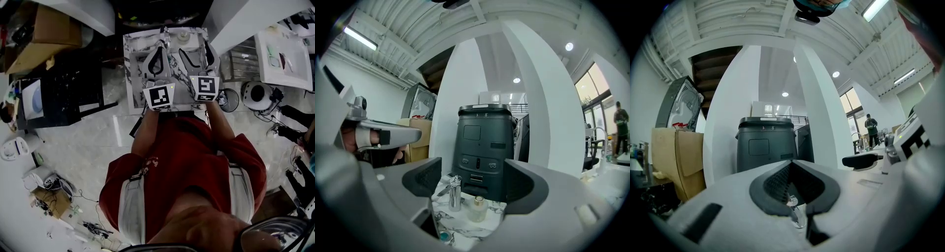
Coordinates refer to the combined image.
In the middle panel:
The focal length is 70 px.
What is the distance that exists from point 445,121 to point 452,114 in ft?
0.447

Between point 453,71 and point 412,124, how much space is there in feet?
2.634

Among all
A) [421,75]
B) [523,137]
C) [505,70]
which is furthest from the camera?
[505,70]

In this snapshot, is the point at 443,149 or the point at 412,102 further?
the point at 412,102

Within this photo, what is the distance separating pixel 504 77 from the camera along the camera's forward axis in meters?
4.335

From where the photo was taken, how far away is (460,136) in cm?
67.6

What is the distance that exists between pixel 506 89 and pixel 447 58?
5171mm

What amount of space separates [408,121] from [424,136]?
20.4cm

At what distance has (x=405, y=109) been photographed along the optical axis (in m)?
1.210

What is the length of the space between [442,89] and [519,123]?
104.8cm

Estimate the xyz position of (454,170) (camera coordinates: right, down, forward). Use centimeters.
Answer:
(-17.2, 43.7, 63.4)

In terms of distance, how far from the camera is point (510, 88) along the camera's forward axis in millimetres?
4957

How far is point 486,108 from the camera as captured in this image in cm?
58.0

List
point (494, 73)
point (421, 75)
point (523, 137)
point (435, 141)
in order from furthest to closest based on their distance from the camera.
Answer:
point (494, 73), point (421, 75), point (523, 137), point (435, 141)

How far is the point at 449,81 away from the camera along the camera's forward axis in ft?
2.679

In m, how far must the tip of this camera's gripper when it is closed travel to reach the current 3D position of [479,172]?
0.543

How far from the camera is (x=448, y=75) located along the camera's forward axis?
2.602 ft

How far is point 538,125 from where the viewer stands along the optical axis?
28.9cm

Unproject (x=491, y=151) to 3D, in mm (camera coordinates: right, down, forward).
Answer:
(153, 210, 547)

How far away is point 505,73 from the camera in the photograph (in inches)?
160.69

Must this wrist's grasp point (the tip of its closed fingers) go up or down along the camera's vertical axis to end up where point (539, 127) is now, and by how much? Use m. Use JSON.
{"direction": "up", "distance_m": 0.038}

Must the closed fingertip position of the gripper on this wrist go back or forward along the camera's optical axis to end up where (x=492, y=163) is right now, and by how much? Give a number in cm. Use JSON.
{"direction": "forward", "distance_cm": 41.8}

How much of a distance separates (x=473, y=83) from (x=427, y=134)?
138.3cm

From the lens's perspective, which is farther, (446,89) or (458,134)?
(446,89)

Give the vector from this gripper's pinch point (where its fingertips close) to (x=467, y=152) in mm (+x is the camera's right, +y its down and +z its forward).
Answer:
(-33, 190, 500)

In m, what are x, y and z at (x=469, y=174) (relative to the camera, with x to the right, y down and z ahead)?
(-0.024, 0.426, 0.554)

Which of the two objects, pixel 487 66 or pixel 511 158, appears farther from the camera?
pixel 487 66
